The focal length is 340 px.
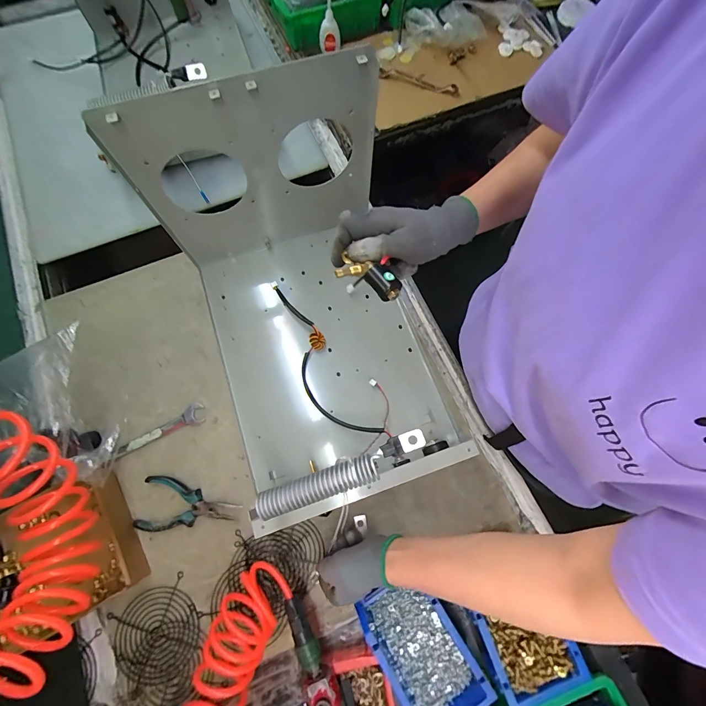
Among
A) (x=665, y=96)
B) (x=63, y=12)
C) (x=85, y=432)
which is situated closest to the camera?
(x=665, y=96)

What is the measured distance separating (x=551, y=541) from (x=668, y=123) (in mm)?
325

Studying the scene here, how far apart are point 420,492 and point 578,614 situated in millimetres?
280

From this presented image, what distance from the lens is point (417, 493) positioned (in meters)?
0.536

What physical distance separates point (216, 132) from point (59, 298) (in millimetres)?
465

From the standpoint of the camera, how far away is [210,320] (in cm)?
60.8

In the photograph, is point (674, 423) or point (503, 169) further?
point (503, 169)

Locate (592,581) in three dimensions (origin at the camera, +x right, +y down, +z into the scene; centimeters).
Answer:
(18.7, 17.8, 26.6)

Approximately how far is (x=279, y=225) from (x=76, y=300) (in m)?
0.404

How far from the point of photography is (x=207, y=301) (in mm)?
597

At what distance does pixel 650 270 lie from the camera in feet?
0.615

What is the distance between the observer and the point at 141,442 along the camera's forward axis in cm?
55.2

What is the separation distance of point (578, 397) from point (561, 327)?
0.052 metres

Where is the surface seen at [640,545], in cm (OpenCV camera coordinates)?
(19.4, 12.9, 23.0)

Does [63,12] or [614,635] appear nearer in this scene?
[614,635]

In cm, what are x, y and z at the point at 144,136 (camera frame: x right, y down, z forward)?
(-24.3, -25.2, 39.8)

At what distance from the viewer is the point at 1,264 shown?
3.027 ft

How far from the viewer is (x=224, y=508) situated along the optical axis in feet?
1.708

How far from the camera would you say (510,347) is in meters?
0.331

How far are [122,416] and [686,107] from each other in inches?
27.78

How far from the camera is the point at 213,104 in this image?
0.375 m

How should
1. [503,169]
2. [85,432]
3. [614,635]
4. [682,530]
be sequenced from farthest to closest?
[85,432], [503,169], [614,635], [682,530]

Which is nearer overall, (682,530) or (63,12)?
(682,530)
